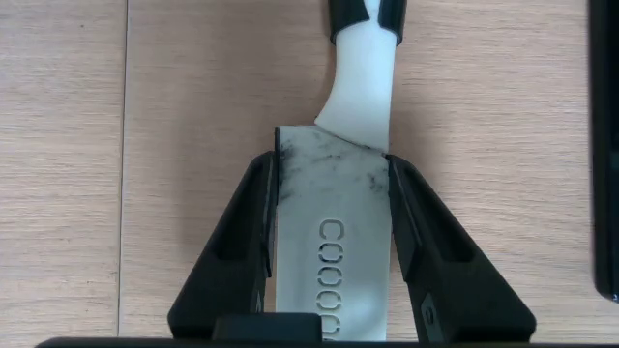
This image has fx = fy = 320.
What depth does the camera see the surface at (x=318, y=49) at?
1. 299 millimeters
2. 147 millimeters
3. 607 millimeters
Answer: 2.
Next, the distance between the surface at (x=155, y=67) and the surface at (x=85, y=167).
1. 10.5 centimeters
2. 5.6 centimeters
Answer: 2.
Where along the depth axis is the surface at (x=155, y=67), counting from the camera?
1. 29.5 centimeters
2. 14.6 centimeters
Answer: 2.
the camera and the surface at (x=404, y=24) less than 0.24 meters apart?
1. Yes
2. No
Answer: 1.
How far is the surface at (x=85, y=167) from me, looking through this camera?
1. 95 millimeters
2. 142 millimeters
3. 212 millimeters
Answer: 2.
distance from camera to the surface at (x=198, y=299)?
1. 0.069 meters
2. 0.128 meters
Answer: 1.
